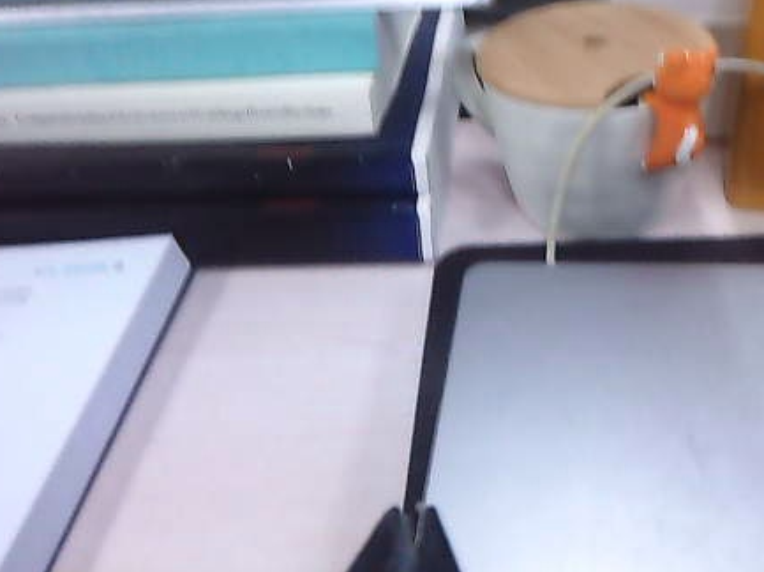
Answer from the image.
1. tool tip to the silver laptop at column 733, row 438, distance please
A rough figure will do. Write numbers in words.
six inches
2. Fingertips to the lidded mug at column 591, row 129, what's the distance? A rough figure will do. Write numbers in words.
nine inches
